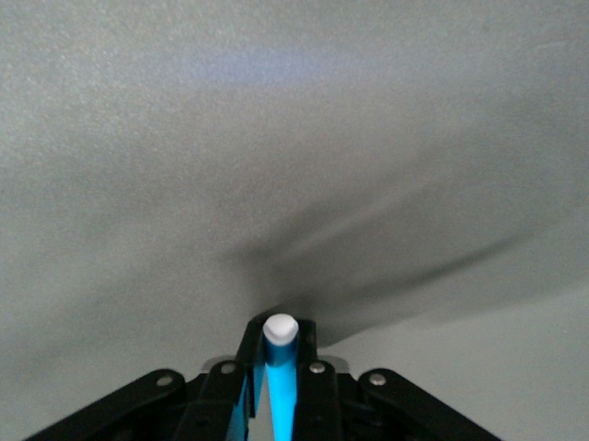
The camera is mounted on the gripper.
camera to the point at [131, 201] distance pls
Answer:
120 mm.
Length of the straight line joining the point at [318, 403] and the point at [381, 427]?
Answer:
24 mm.
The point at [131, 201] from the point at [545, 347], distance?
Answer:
184 mm.
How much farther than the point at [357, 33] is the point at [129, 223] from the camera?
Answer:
29 mm.
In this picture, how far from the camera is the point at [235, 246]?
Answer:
130 mm.
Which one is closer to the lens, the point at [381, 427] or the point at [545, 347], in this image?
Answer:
The point at [381, 427].
